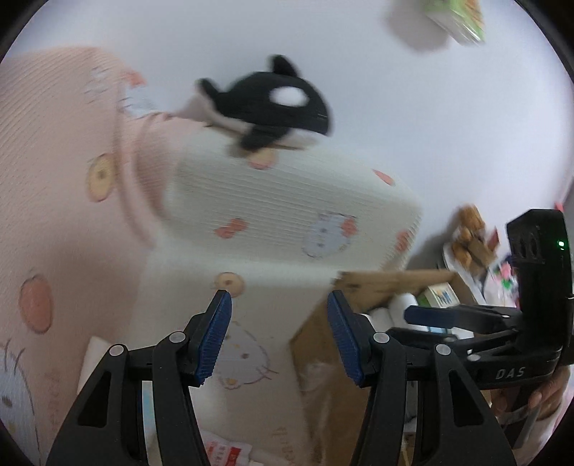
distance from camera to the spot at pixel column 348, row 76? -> About 343 mm.
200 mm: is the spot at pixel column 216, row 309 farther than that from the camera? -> No.
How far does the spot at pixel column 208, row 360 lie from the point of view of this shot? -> About 76 mm.
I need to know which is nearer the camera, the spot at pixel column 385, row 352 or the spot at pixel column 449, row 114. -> The spot at pixel column 385, row 352.
